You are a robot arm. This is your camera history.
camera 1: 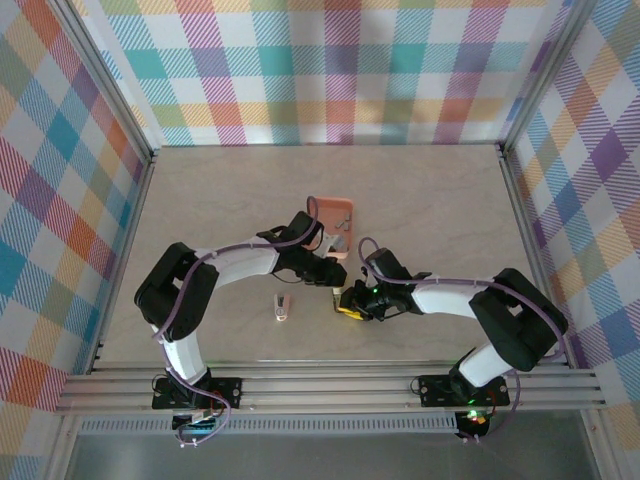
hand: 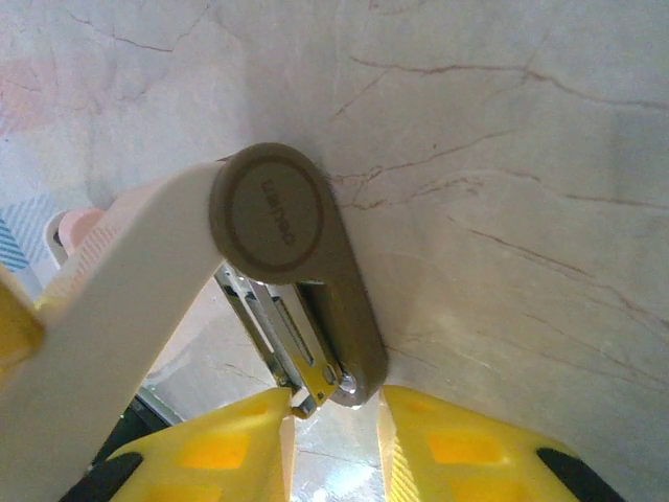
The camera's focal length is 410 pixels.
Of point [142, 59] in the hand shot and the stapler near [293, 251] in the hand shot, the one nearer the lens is the stapler near [293, 251] in the hand shot.
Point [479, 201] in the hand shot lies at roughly 62 millimetres from the camera.
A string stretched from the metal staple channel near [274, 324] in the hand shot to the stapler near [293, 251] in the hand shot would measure 19 millimetres.
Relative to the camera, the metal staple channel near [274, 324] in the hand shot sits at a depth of 88 millimetres.
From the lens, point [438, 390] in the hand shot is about 88 millimetres away.
